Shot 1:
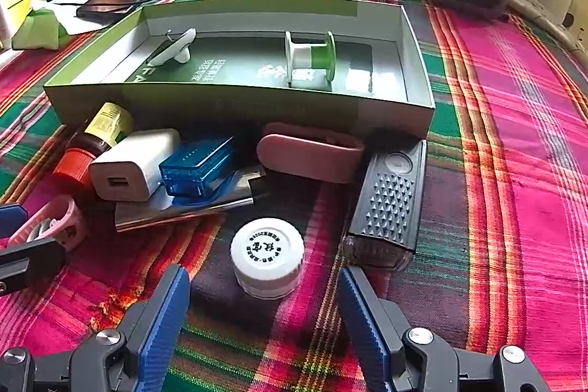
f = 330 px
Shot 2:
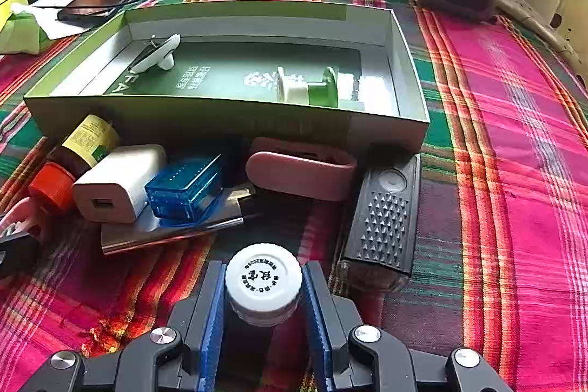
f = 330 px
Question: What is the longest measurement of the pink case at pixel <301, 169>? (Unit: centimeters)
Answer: It measures roughly 4.6 cm.

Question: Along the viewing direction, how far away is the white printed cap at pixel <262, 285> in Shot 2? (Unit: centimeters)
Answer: Roughly 10.8 cm.

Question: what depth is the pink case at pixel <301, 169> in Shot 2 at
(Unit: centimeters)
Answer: 14.0 cm or so.

